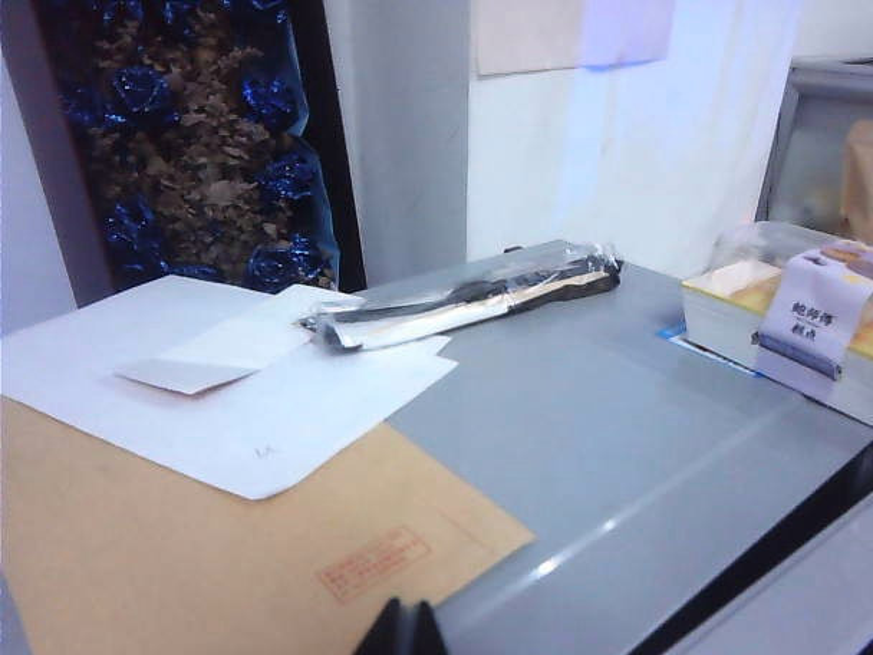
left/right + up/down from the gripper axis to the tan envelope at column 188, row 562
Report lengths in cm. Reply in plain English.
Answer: To center the tan envelope at column 188, row 562 on the tool axis, the gripper moves 8.5 cm to the left and 8.8 cm down.
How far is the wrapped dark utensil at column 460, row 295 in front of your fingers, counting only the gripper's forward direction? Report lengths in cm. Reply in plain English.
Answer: That'd be 29.8 cm.
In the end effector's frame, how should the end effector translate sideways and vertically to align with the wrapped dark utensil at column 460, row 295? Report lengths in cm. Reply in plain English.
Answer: You'd move 0.1 cm to the left and 8.6 cm down.
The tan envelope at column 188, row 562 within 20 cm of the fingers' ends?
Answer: yes
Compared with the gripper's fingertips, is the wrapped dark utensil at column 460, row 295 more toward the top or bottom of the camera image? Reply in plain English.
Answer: The wrapped dark utensil at column 460, row 295 is nearer the top of the camera image than the gripper's fingertips.
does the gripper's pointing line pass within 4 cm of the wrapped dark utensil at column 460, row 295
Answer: no
